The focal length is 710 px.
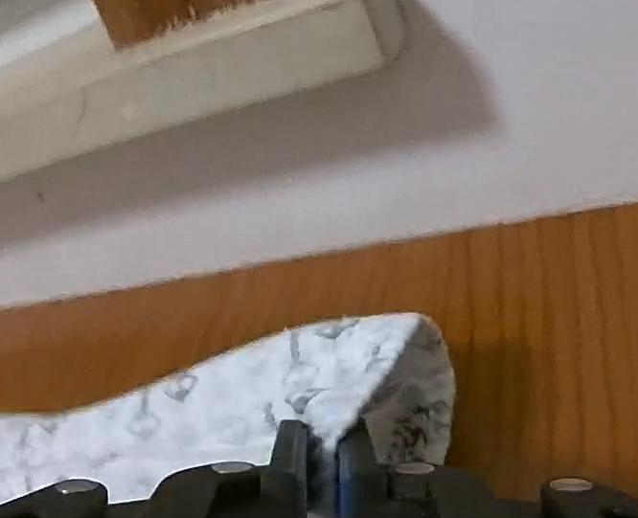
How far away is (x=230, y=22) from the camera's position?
219mm

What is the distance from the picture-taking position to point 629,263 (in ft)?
0.722

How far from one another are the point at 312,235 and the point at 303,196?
18 mm

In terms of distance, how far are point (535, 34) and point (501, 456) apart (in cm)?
14.1

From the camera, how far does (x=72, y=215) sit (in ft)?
1.079

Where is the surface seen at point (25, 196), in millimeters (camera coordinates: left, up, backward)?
(143, 31, -328)

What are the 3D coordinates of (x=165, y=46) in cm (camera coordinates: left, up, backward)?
(5.1, 7.1, -22.6)

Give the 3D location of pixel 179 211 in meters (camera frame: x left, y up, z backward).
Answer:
(0.062, 0.021, -0.311)

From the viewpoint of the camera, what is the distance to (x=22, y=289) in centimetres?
36.7

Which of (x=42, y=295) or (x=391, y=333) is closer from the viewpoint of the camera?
(x=391, y=333)

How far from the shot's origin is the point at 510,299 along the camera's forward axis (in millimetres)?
230

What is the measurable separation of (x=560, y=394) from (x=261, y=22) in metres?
0.141

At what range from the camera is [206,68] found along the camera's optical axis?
0.726ft

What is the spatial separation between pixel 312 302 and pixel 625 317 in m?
0.116

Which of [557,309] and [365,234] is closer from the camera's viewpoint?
[557,309]

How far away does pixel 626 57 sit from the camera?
225 mm

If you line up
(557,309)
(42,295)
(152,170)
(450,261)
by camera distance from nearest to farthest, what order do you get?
(557,309) < (450,261) < (152,170) < (42,295)

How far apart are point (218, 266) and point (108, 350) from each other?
0.206 feet

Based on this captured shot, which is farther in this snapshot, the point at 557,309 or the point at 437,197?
the point at 437,197

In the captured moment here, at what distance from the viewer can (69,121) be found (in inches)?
9.71

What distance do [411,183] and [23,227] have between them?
197 mm

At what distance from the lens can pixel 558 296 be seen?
0.727 feet

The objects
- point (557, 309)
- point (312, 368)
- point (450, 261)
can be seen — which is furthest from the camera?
point (450, 261)
